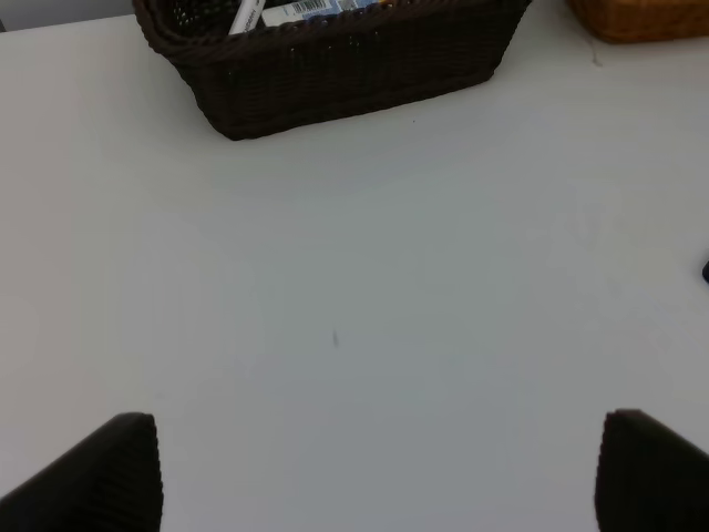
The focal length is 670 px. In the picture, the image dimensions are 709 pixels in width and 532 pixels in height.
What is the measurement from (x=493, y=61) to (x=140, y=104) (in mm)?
273

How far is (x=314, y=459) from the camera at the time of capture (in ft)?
1.187

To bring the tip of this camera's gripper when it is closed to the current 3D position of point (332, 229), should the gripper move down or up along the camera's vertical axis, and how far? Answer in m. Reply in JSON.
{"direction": "up", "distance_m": 0.057}

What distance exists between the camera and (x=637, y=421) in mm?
112

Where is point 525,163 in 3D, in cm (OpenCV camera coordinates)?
(11.9, -7.7, 48.6)

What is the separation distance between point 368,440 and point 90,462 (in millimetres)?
279

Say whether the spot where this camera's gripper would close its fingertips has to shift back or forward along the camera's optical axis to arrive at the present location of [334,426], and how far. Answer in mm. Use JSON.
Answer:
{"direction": "forward", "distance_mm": 248}

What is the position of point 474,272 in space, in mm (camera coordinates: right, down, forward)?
(73, 1, 431)

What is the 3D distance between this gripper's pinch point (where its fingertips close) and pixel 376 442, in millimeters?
251

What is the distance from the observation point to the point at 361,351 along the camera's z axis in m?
0.398

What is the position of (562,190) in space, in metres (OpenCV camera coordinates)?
(0.141, -0.056, 0.472)

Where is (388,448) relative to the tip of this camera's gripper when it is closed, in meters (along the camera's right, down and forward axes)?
(0.012, 0.066, 0.241)

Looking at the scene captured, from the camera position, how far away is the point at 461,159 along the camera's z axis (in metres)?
0.489

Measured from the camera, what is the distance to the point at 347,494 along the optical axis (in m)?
0.351

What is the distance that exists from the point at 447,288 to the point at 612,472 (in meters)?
0.310

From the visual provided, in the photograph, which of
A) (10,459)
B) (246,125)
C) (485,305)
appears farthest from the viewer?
(246,125)

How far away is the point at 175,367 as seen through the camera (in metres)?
0.393

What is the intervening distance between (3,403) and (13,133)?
0.223 meters

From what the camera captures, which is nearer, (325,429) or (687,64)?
(325,429)

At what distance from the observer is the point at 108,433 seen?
4.31 inches

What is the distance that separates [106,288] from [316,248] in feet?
0.439

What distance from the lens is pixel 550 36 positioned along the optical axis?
0.570 meters

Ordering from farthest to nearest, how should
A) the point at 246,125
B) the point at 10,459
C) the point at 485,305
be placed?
the point at 246,125
the point at 485,305
the point at 10,459

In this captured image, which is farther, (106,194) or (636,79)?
(636,79)

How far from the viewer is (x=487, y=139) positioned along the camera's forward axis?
501mm

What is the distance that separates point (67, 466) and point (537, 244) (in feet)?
1.258

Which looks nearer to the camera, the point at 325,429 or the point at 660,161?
the point at 325,429
